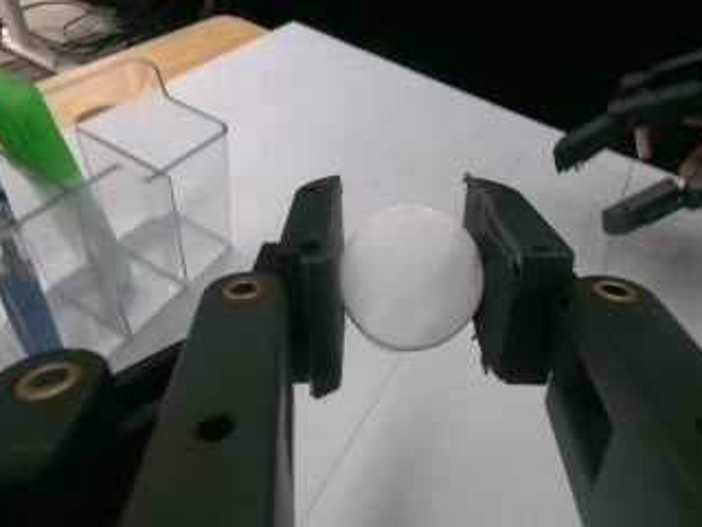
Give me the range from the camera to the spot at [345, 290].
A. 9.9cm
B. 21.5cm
A
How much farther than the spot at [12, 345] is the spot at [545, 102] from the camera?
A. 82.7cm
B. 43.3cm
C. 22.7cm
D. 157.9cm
A
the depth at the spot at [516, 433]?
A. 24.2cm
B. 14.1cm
A
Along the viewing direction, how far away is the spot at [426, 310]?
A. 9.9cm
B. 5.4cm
A
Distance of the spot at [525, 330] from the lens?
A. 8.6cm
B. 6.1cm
A
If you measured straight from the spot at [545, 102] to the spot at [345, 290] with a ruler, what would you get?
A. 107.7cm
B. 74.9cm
A
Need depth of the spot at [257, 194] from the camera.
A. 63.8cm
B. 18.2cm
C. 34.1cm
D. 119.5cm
C
